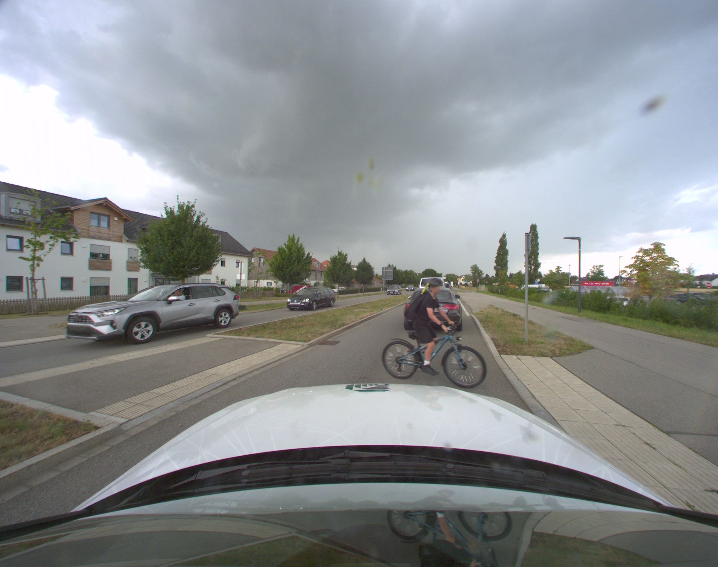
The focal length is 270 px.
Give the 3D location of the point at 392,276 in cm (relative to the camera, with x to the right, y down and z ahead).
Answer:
(642, -113, 6050)

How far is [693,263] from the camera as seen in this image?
120ft

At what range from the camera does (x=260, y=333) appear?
8089 mm

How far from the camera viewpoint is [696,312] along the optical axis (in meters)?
10.8

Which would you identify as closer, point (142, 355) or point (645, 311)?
point (142, 355)

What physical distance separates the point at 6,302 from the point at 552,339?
93.9ft

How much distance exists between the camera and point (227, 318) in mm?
9945

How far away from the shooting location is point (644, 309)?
1415 cm

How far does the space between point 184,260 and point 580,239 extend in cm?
2180

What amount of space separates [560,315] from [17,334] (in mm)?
21855

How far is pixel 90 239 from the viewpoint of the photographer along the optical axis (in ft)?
77.2

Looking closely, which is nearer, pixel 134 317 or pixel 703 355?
pixel 703 355

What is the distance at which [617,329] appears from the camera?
29.7 feet

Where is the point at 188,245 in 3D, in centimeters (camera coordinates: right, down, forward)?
(-1015, -209, 1556)

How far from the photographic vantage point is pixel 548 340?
6.61 m

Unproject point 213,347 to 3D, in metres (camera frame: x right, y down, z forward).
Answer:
(-3.65, 1.57, 6.53)

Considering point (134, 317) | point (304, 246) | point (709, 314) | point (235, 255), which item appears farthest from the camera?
point (235, 255)

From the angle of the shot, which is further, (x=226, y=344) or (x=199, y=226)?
(x=199, y=226)

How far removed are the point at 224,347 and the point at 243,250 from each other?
126 ft

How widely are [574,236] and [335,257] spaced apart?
96.5 ft

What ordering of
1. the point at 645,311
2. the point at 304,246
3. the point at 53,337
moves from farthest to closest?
the point at 304,246
the point at 645,311
the point at 53,337

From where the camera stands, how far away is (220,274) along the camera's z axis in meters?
36.6

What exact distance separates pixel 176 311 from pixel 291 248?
64.4 feet
